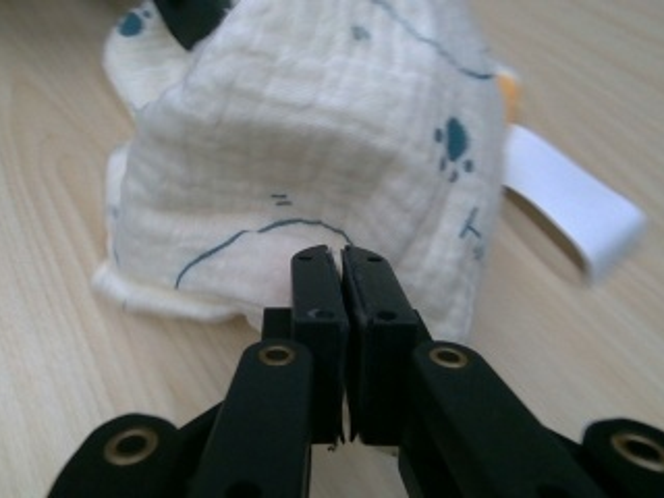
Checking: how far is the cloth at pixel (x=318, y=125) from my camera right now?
Somewhere near 10.2cm.

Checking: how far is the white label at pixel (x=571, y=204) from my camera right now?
Somewhere near 18.4cm.

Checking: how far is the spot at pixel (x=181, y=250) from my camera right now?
Somewhere near 12.4cm.

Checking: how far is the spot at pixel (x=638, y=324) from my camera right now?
Somewhere near 16.3cm.

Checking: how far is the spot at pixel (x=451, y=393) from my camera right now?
Somewhere near 6.4cm.

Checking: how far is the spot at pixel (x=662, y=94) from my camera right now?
Somewhere near 22.9cm.

